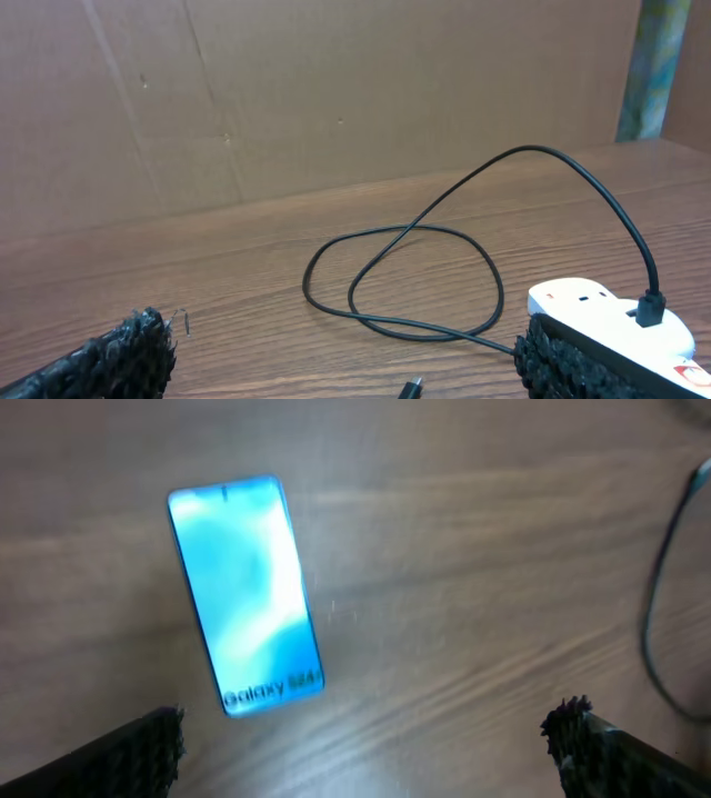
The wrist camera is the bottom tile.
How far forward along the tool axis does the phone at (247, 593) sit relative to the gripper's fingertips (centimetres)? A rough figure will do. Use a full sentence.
The fingertips would come level with the phone at (247, 593) after a forward move of 15 cm.

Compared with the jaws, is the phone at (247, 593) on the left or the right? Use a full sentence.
The phone at (247, 593) lies to the gripper's left.

